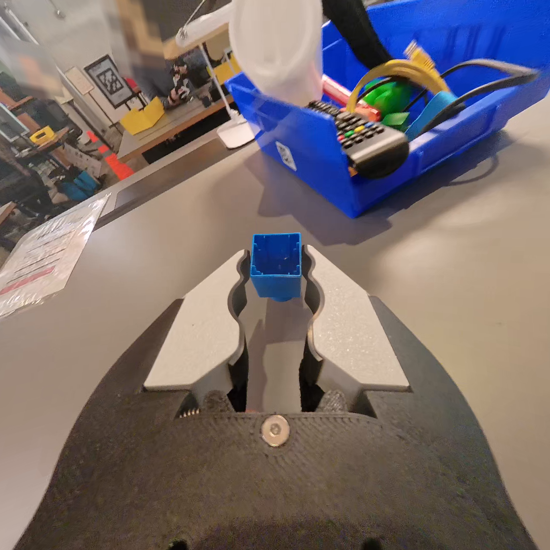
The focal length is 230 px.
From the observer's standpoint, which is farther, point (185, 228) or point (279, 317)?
point (185, 228)

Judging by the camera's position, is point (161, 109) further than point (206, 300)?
Yes

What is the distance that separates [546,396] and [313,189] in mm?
253

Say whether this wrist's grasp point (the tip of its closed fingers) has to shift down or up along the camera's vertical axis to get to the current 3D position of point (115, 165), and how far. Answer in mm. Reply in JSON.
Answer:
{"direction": "up", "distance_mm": 1274}

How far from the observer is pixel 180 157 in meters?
0.518

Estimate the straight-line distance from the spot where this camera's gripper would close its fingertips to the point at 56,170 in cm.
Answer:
468.6

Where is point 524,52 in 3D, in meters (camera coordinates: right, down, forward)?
(0.218, -0.194, 0.202)

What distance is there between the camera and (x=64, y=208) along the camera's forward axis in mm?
3357

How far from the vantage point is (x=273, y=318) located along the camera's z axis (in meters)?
0.197

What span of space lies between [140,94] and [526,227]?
3056 millimetres

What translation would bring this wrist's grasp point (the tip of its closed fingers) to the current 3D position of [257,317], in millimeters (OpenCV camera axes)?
(-15, 53, 50)

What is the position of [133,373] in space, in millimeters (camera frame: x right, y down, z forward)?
(-41, 28, 66)

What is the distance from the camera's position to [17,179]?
2.680 metres

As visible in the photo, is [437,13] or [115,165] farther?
[115,165]

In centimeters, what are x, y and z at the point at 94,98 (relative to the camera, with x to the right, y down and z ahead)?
(-341.2, -333.6, 437.4)

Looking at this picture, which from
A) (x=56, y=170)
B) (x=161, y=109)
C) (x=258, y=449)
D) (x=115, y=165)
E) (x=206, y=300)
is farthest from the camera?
(x=56, y=170)

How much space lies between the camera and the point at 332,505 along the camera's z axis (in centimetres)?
4.1

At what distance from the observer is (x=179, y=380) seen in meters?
0.064

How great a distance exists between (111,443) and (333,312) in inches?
2.83

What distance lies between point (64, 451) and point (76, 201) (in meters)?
4.534

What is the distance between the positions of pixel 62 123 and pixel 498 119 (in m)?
6.249

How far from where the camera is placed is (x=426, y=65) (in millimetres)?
252

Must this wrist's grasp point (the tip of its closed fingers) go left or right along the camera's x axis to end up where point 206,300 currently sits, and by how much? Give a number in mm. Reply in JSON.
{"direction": "left", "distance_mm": 28}

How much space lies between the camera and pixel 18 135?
266.6cm

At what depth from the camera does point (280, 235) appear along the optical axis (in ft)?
0.482

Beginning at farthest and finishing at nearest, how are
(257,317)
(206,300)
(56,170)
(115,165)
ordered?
(56,170) → (115,165) → (257,317) → (206,300)

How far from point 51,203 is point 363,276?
4.569 meters
